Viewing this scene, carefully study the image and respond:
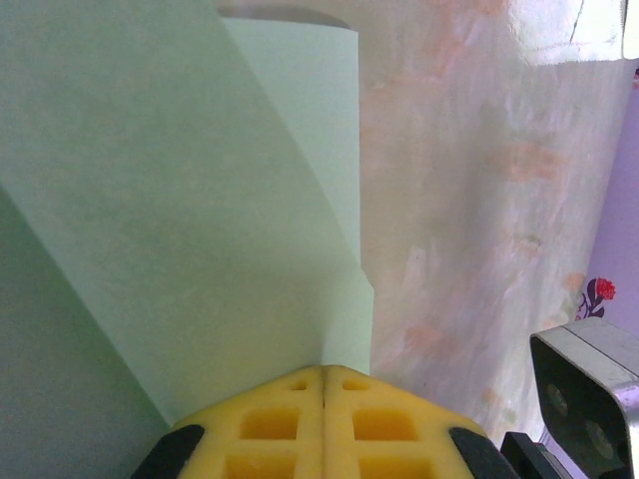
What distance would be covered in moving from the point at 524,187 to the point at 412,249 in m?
0.120

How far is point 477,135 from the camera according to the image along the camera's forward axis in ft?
0.477

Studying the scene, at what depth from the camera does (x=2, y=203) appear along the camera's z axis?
0.044 metres

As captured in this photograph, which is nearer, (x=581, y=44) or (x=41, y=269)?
(x=41, y=269)

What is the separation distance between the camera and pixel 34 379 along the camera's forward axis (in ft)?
0.166

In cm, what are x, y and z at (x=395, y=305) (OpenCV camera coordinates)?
(2.4, 2.1, 12.3)

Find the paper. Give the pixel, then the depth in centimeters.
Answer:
(181, 200), 6.1 centimeters

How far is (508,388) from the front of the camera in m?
0.284

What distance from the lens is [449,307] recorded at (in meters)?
0.159

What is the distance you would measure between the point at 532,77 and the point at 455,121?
83mm

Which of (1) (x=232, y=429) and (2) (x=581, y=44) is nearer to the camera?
(1) (x=232, y=429)

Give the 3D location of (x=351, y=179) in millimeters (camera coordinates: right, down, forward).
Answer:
(8, -14, 92)

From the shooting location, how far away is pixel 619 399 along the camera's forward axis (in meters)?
0.099

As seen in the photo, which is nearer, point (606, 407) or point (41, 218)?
point (41, 218)

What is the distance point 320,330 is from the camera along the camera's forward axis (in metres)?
0.095

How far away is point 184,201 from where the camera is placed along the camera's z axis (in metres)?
0.062

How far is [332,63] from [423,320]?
0.097 meters

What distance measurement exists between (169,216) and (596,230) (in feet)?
1.978
